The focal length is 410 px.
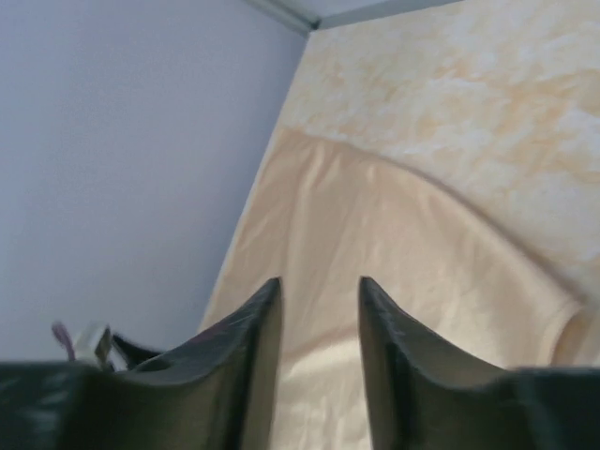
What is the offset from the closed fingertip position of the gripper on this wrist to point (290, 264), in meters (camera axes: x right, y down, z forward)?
(-0.019, 0.026, 0.340)

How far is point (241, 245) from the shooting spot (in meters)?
0.631

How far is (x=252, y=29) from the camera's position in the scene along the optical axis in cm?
64.3

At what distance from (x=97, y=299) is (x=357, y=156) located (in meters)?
0.496

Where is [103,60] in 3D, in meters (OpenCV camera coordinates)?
(-0.269, -0.227, 0.579)

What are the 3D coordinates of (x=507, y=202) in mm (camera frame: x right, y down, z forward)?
(139, -15, 261)

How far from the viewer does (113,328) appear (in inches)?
27.48

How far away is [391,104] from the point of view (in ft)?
1.312

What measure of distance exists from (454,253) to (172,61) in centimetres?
51.3

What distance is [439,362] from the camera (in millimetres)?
73

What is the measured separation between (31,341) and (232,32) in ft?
1.865

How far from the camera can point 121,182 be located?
0.635 m

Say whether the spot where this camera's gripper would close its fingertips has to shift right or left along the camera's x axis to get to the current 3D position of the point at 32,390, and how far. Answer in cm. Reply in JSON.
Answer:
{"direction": "left", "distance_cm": 2.9}

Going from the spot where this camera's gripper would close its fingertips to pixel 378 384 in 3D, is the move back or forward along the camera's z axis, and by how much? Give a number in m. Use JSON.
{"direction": "back", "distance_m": 0.046}

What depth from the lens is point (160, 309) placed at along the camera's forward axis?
72.3 centimetres

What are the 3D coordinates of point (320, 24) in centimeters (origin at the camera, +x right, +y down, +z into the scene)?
(3.2, -30.8, 62.3)

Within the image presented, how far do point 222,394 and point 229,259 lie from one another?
59.8 cm

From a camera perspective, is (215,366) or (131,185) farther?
(131,185)

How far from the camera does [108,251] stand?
658 millimetres

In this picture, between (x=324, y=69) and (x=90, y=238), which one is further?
(x=90, y=238)

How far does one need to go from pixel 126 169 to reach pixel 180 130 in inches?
3.92

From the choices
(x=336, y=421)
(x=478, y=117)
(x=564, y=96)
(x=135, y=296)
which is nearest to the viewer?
(x=564, y=96)

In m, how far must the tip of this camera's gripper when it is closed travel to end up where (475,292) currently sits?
0.161

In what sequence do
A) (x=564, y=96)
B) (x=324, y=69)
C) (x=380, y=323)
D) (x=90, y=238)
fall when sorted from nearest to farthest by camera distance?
(x=380, y=323) < (x=564, y=96) < (x=324, y=69) < (x=90, y=238)

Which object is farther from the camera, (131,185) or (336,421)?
(131,185)

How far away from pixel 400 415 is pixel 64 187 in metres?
0.647

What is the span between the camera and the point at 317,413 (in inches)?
14.64
